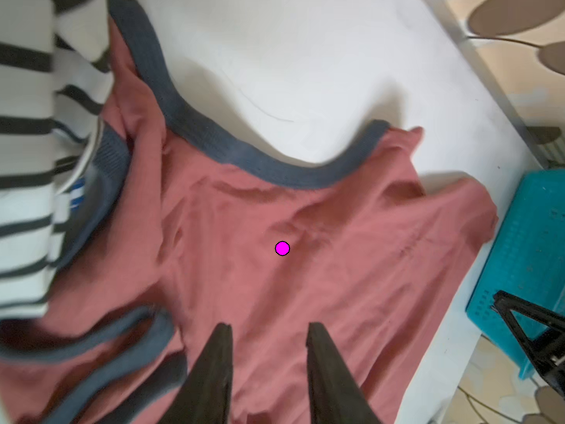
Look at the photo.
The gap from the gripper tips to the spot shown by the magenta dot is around 0.137 m.
